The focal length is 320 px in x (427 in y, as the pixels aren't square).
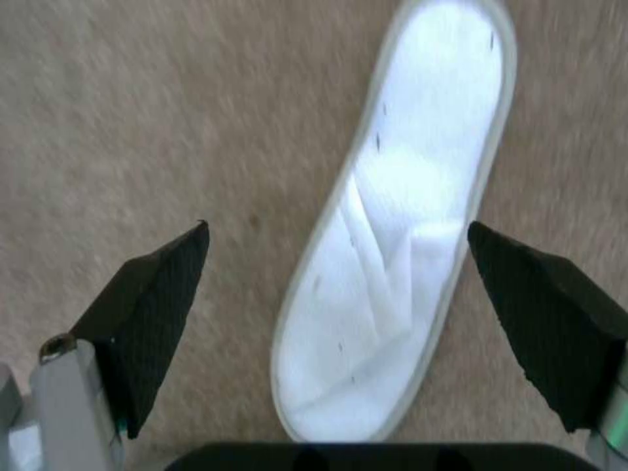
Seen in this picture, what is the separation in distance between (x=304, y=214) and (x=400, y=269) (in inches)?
3.38

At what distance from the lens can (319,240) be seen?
0.256 metres

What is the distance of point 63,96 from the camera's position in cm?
32.8

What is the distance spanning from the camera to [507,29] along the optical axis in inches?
8.23

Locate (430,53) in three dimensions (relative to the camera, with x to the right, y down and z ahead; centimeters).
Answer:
(7.7, -9.3, 21.3)

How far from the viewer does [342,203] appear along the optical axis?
0.247 metres

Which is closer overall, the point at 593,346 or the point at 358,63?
the point at 593,346

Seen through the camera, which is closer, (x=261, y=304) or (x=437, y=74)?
(x=437, y=74)

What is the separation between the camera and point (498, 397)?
0.767 feet

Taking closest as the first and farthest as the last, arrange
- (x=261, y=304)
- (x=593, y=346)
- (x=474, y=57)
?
(x=593, y=346)
(x=474, y=57)
(x=261, y=304)

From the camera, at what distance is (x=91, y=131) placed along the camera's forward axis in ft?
1.063

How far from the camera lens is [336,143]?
9.97 inches

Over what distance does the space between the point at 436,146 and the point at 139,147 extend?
0.274 m

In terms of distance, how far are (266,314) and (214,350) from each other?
0.064m

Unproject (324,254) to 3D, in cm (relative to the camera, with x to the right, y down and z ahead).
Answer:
(0.7, 1.1, 25.4)

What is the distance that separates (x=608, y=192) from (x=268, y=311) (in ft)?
0.843

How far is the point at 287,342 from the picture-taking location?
26.9 cm

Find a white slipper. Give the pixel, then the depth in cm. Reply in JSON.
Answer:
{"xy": [392, 243], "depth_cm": 23.4}
